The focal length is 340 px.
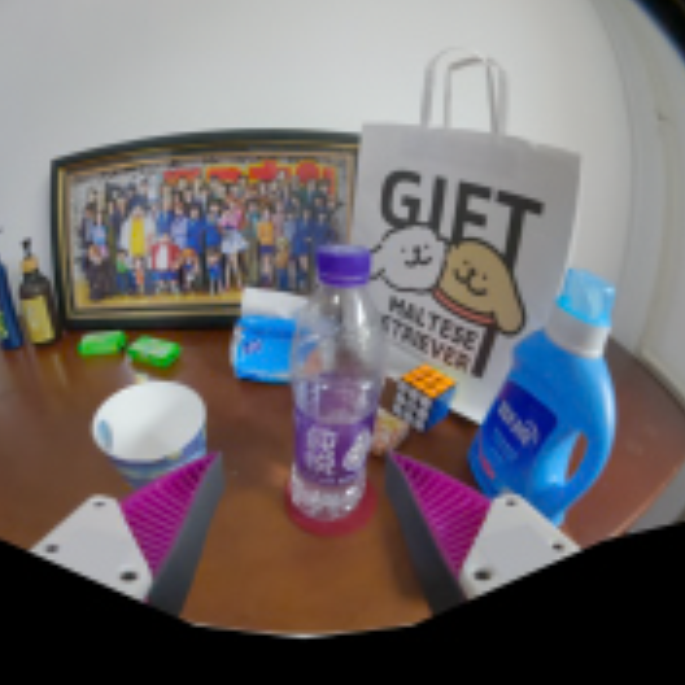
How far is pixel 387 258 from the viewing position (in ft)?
1.450

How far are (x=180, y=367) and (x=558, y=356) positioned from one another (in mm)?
475

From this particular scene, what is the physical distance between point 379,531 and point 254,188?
1.722ft

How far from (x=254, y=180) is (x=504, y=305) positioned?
43.0cm

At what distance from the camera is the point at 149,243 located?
1.643ft

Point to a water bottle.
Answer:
(332, 391)

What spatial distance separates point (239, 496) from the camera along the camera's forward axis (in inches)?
11.62

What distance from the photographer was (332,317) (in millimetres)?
200

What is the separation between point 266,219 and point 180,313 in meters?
0.221

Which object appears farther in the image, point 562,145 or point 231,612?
point 562,145

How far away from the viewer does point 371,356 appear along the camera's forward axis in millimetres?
205

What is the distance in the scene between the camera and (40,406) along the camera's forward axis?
328mm

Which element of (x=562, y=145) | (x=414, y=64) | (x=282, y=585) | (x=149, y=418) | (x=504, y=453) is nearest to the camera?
(x=282, y=585)

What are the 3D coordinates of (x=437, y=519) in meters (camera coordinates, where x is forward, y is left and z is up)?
(0.095, -0.032, -0.056)

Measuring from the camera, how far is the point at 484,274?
35.2 cm

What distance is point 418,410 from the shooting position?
395mm

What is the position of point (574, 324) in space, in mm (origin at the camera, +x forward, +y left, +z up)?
(219, -183, 11)

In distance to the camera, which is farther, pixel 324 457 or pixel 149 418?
pixel 149 418
